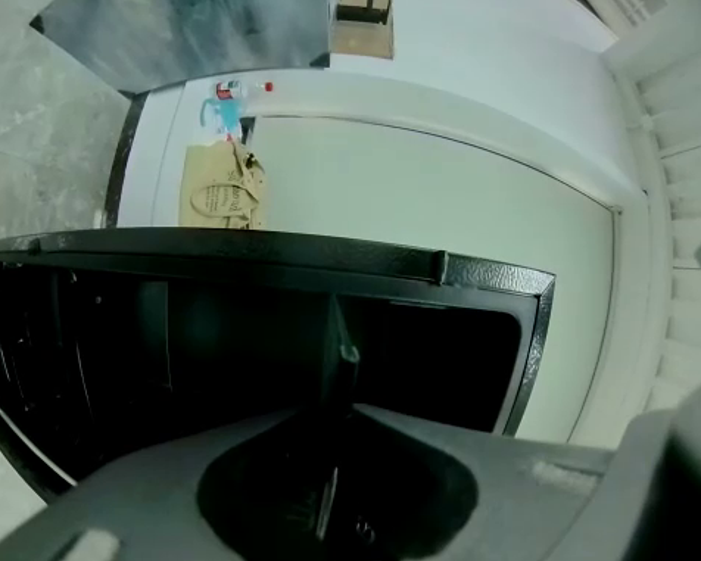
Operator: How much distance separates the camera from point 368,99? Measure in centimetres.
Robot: It's 69.8cm away.
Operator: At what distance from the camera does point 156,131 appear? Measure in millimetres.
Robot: The depth is 495mm.
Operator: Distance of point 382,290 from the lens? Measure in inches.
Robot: Estimated at 5.2in.
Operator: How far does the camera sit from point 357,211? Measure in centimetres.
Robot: That's 77.2cm.
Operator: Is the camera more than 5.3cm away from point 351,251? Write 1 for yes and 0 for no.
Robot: 1
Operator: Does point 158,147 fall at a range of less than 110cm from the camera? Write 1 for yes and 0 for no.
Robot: 1
